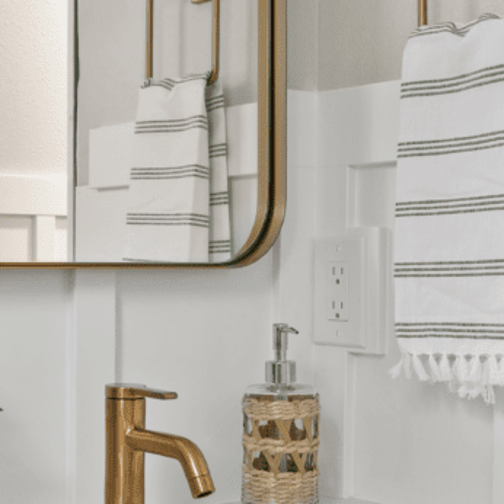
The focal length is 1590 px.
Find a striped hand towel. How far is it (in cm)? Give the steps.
Location: (472, 201)
Endpoints: (461, 398), (481, 16)
Span in the image = √((481 - 461)² + (398 - 16)²) = 383 px
Physical span ≈ 31.6 cm
Depth = focal length × physical span / span in the image = 1590 × 31.6 / 383 = 131.2 cm
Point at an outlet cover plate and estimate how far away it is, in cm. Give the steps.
Location: (353, 290)
Endpoints: (350, 351), (356, 227)
Span in the image = √((356 - 350)² + (351 - 227)²) = 124 px
Physical span ≈ 11.6 cm
Depth = focal length × physical span / span in the image = 1590 × 11.6 / 124 = 148.7 cm
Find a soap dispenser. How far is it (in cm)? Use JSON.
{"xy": [280, 439], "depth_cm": 140.6}
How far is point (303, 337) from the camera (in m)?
1.537
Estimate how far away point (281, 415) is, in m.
1.402
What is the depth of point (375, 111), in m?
1.480
